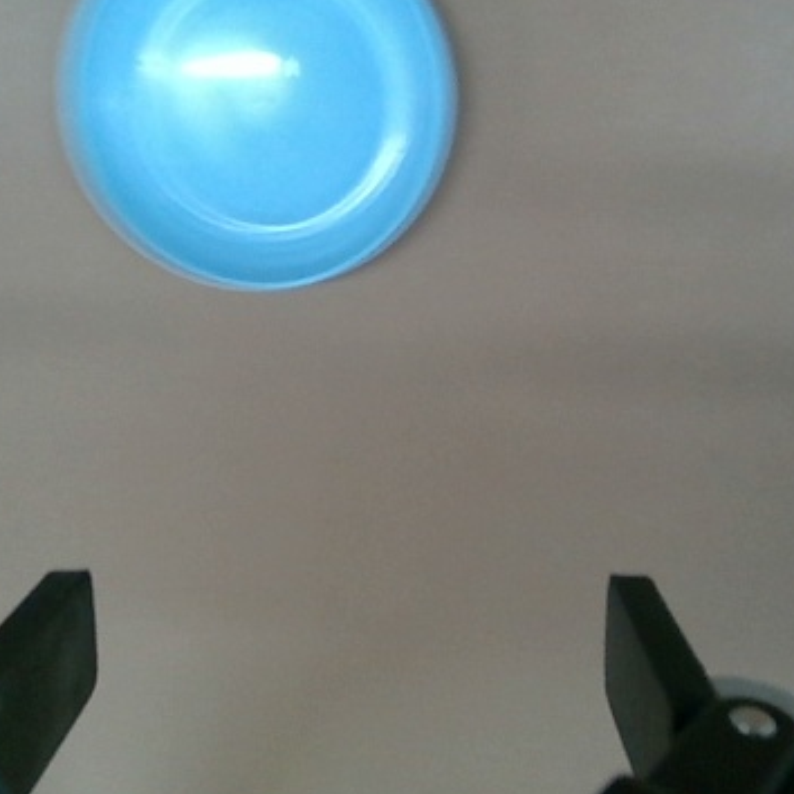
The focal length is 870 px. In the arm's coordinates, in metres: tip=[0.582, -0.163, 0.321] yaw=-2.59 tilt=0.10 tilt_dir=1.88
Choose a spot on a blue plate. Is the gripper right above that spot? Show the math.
Blue plate: pixel (259, 90)
Spot straight below the gripper: (400, 292)
Offset right in the picture: about -0.072 m
Offset up in the picture: about 0.114 m
Picture right, in the arm's axes = (cos(yaw), sin(yaw)) = (cos(-2.59), sin(-2.59)) = (-0.852, -0.524)
Picture up, in the arm's axes = (-sin(yaw), cos(yaw)) = (0.524, -0.852)
Move = offset right * picture right + offset up * picture up = -0.072 * (-0.852, -0.524) + 0.114 * (0.524, -0.852) = (0.121, -0.059) m
Goal = tip + move = (0.582, -0.163) + (0.121, -0.059) = (0.703, -0.222) m
Distance to move = sqrt(0.121^2 + (-0.059)^2) = 0.135 m
Lined up (within 0.02 m)? 0.135 >= 0.02, so no
